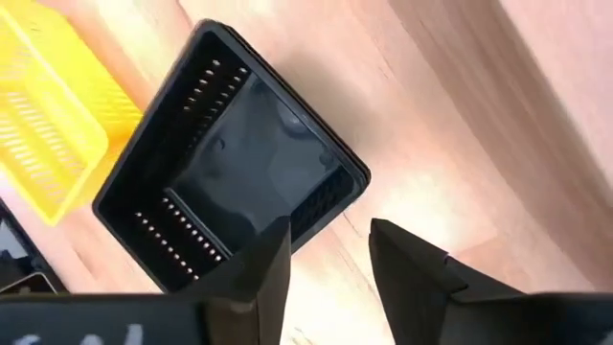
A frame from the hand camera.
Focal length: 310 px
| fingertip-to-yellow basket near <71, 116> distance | 29.9 centimeters. |
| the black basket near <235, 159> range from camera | 24.1 centimeters. |
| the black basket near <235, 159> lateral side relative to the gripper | Left. |
